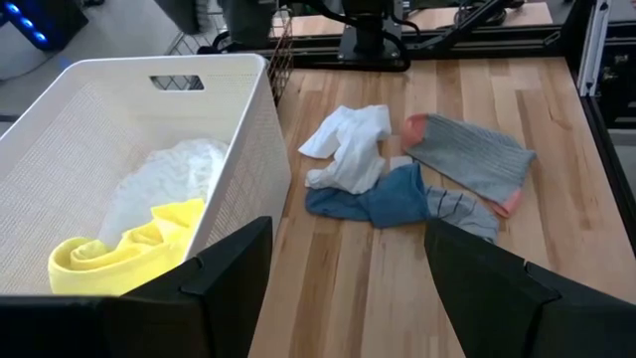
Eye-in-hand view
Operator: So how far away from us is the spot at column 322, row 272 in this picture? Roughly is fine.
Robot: 444 mm.
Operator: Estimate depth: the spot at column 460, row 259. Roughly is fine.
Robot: 83 mm.
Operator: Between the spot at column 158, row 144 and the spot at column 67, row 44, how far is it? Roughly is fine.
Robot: 3073 mm.
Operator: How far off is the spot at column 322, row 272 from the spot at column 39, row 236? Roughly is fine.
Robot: 370 mm.
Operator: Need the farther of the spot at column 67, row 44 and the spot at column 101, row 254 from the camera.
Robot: The spot at column 67, row 44.
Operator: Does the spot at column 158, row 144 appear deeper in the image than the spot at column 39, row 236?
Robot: Yep.
